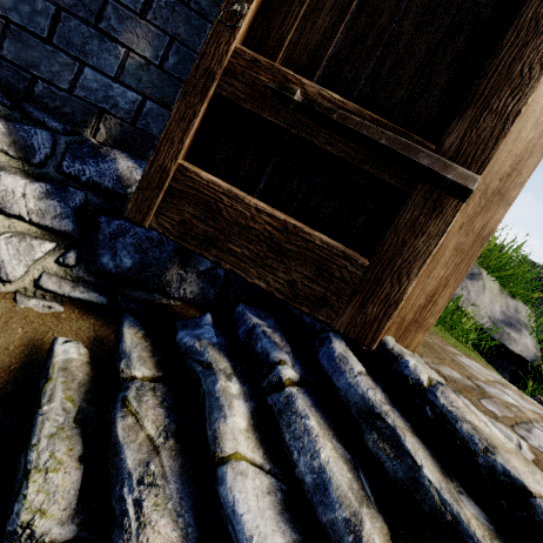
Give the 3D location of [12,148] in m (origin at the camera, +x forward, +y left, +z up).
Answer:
(1.74, 1.30, 0.62)

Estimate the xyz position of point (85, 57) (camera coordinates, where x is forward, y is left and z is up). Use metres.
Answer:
(1.91, 1.04, 1.19)

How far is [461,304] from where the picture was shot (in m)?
5.26

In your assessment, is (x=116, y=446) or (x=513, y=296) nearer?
(x=116, y=446)

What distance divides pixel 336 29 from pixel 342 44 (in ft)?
0.22

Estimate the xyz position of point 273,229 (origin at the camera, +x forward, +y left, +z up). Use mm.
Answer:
(1723, -3, 198)

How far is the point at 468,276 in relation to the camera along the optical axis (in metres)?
5.23

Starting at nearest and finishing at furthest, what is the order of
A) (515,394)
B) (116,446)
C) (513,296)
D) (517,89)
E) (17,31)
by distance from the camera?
(116,446) < (517,89) < (17,31) < (515,394) < (513,296)

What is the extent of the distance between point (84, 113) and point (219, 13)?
1039 mm

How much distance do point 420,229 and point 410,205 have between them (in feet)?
0.38

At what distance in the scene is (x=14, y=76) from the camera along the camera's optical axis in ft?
5.98

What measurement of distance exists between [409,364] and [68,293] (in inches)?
69.3

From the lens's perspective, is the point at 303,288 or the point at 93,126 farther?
the point at 93,126

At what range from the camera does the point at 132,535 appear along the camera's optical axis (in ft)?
3.79

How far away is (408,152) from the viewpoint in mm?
1614

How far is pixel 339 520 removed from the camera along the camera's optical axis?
4.31 ft

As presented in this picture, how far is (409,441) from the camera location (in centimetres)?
162

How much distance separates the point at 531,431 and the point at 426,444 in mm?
936

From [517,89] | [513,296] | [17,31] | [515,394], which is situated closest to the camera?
[517,89]

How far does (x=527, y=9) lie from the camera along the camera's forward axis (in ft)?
4.92

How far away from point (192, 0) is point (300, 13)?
2.73ft

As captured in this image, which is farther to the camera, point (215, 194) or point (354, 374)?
point (354, 374)

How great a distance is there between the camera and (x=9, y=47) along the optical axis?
176cm
